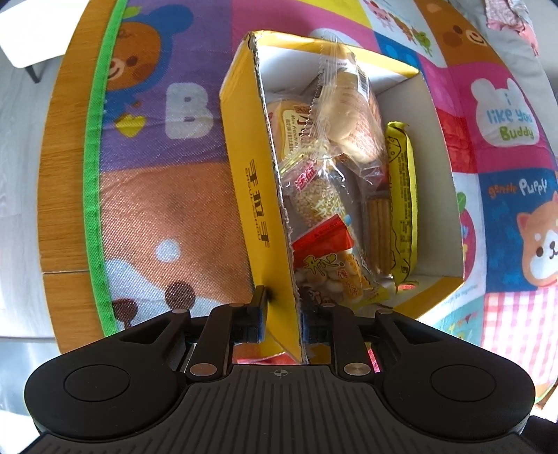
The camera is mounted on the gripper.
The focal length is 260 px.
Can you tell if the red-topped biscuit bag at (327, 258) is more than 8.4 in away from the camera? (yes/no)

no

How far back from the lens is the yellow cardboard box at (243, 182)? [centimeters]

Looks like 15.1 cm.

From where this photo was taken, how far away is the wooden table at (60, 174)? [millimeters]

About 133 mm from the camera.

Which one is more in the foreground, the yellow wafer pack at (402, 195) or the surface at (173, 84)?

The surface at (173, 84) is closer to the camera.

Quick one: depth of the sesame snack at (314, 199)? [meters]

Close to 0.164 m.

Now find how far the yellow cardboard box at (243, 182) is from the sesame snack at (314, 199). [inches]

roughly 1.8 in

